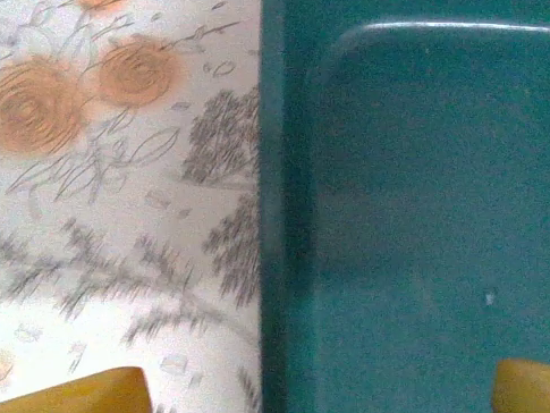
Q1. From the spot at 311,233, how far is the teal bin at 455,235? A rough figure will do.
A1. 5 centimetres

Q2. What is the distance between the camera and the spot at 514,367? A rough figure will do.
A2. 8 centimetres

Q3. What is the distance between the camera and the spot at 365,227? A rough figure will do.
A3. 16 centimetres

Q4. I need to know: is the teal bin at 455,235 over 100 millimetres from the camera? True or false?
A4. True

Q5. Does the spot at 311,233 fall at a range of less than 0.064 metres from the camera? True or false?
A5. False

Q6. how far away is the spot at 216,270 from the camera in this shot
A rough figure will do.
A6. 16 centimetres

